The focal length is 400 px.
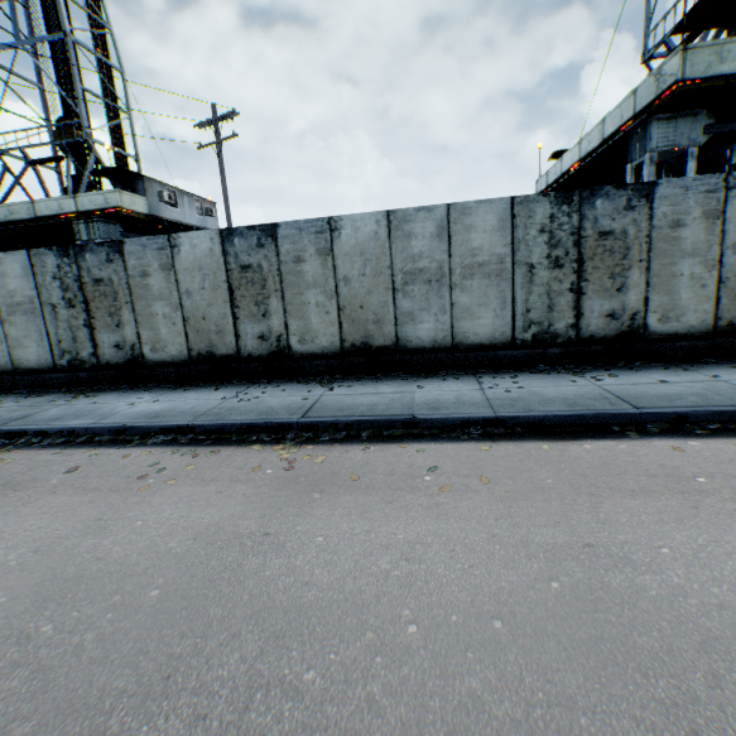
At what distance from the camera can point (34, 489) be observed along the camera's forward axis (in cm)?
494

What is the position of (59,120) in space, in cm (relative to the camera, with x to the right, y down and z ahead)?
(-1738, -1397, 2267)

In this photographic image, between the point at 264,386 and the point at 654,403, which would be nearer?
the point at 654,403

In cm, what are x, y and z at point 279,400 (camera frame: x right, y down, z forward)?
(-164, 61, 746)

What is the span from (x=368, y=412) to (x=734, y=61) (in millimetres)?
12470

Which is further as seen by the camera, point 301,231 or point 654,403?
point 301,231

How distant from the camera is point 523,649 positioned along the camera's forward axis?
2.33 m

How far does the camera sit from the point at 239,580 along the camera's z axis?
3.07 m

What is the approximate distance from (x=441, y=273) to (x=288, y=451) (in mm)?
4922

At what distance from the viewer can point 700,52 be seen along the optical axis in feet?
32.6

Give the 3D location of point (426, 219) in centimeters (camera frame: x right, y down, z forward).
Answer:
(117, -301, 818)

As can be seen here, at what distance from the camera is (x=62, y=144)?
21268 millimetres

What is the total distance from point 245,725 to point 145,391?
8474 millimetres

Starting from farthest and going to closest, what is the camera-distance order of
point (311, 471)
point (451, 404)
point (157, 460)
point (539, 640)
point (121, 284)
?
1. point (121, 284)
2. point (451, 404)
3. point (157, 460)
4. point (311, 471)
5. point (539, 640)

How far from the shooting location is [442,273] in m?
8.35

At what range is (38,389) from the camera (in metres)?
10.1

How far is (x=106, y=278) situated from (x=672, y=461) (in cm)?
1112

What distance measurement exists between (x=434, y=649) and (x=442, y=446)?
307 centimetres

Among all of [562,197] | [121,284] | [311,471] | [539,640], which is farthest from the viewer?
[121,284]

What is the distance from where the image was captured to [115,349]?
32.0 feet

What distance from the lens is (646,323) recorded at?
8003mm

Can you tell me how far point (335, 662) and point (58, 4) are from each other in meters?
30.4

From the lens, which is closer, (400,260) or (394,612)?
(394,612)
